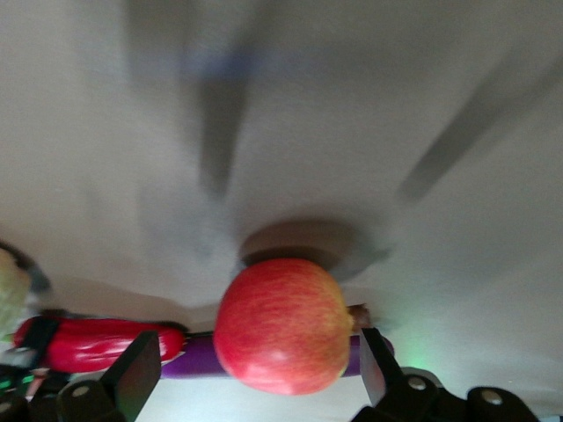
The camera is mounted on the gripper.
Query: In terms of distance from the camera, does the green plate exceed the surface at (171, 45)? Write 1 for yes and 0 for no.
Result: Not in the image.
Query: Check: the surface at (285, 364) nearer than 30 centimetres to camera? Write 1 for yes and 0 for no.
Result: 1
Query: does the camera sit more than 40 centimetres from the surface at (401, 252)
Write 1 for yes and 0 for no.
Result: 0
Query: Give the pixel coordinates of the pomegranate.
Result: (283, 325)
